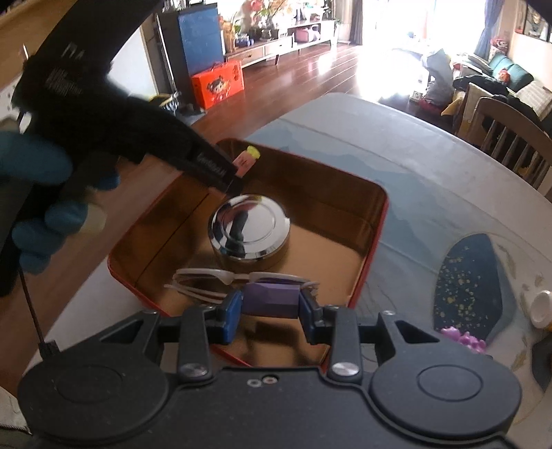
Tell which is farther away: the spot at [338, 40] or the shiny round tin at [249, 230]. The spot at [338, 40]
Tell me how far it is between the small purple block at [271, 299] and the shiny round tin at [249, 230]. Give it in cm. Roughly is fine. 9 cm
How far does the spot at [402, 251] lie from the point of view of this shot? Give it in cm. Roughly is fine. 24 cm
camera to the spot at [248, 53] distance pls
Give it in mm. 2043 mm
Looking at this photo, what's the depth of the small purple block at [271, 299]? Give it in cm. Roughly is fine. 14 cm
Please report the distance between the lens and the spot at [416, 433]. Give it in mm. 34 mm
